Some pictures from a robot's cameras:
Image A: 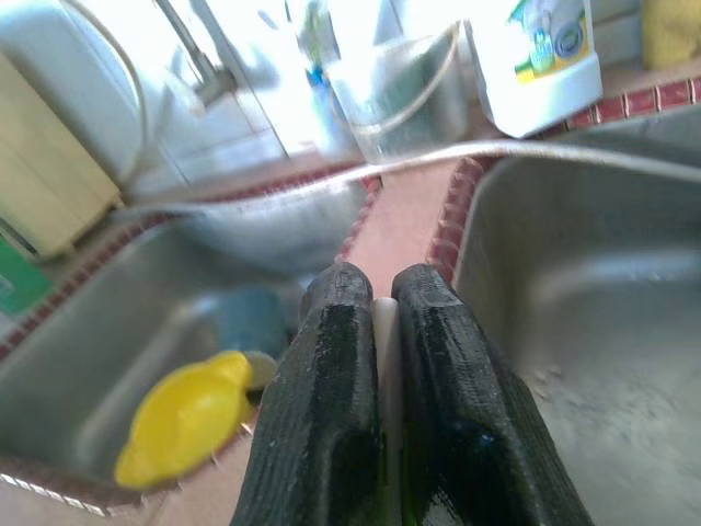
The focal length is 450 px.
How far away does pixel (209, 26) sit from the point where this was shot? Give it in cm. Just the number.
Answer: 47.6
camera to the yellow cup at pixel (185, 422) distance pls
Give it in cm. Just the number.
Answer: 41.0
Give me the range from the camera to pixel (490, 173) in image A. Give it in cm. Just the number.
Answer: 34.2
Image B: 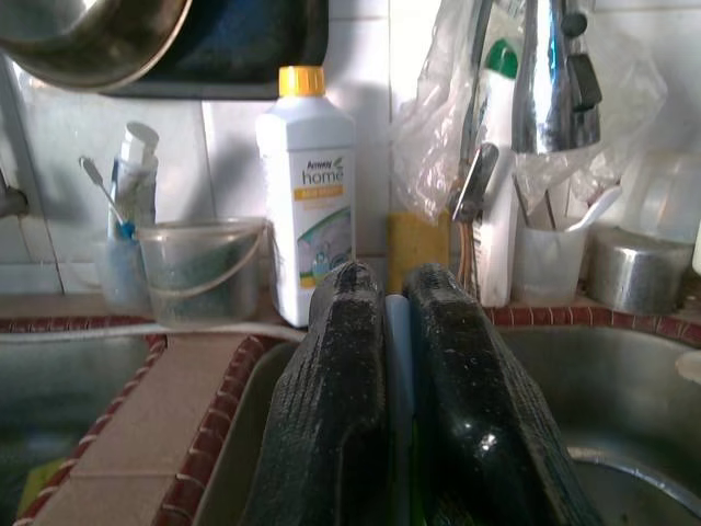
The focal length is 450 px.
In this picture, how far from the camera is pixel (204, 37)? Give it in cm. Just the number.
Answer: 37.8
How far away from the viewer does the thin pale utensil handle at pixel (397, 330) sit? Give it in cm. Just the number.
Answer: 7.8
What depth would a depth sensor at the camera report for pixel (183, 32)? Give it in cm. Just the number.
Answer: 37.3
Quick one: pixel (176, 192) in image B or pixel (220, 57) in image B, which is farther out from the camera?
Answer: pixel (176, 192) in image B
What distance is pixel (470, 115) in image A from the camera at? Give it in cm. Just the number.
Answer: 36.4
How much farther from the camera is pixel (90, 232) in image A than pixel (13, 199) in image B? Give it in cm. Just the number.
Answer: 17.4
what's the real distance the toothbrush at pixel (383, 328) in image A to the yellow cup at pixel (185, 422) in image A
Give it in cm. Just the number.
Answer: 39.4
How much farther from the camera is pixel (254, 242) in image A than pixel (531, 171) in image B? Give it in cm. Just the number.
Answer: 23.3
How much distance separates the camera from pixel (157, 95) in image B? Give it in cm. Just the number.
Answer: 43.6
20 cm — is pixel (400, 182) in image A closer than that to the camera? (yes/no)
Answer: no
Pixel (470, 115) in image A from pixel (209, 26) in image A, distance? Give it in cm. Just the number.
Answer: 30.5
